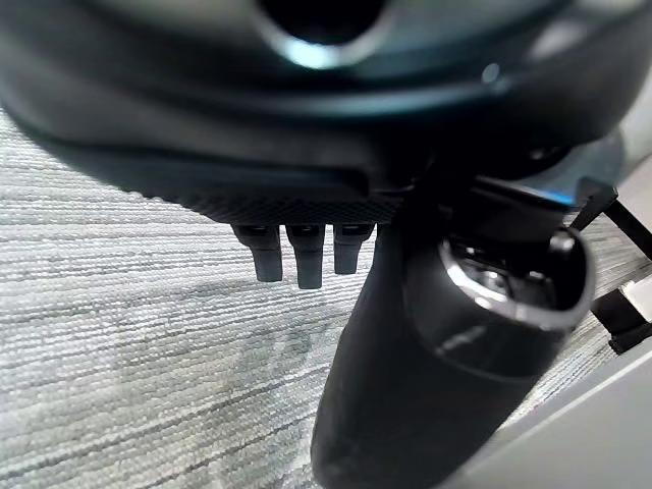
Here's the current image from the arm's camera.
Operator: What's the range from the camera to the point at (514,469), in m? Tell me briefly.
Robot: About 0.188 m.
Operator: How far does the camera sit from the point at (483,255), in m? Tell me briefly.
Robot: About 0.067 m from the camera.
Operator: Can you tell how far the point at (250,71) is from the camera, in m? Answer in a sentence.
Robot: Its depth is about 0.040 m.
